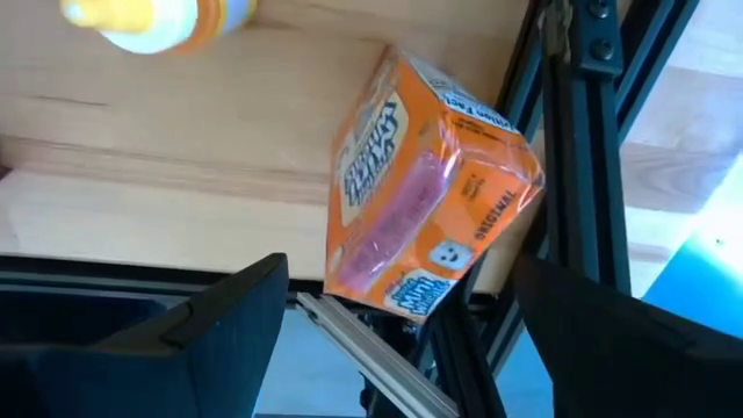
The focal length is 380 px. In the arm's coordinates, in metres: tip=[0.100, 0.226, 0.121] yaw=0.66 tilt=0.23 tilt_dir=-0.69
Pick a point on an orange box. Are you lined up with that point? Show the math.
Orange box: at (430, 221)
Going straight down, the gripper lands at: (400, 241)
Gap right in the image ≈ 0.008 m
Gap up in the image ≈ 0.009 m
Image right, in the arm's axes = (cos(yaw), sin(yaw)) = (cos(0.66), sin(0.66)) = (0.790, 0.613)
Image up, in the arm's axes = (-sin(yaw), cos(yaw)) = (-0.613, 0.790)
Move = gap right × image right + gap up × image up = 0.008 × (0.790, 0.613) + 0.009 × (-0.613, 0.790) = (0.001, 0.012) m
Goal = tip + move = (0.100, 0.226) + (0.001, 0.012) = (0.101, 0.238) m
Distance to move = √(0.001² + 0.012²) = 0.012 m
Lined up (within 0.02 m)? 0.012 < 0.02, so yes
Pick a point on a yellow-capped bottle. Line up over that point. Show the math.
Yellow-capped bottle: at (152, 23)
Going straight down, the gripper lands at: (400, 241)
Gap right in the image ≈ -0.070 m
Gap up in the image ≈ 0.061 m
Image right, in the arm's axes = (cos(yaw), sin(yaw)) = (cos(0.66), sin(0.66)) = (0.790, 0.613)
Image up, in the arm's axes = (-sin(yaw), cos(yaw)) = (-0.613, 0.790)
Move = gap right × image right + gap up × image up = -0.070 × (0.790, 0.613) + 0.061 × (-0.613, 0.790) = (-0.093, 0.005) m
Goal = tip + move = (0.100, 0.226) + (-0.093, 0.005) = (0.007, 0.231) m
Distance to move = √((-0.093)² + 0.005²) = 0.093 m
Lined up before the move (within 0.02 m)? 0.093 ≥ 0.02, so no
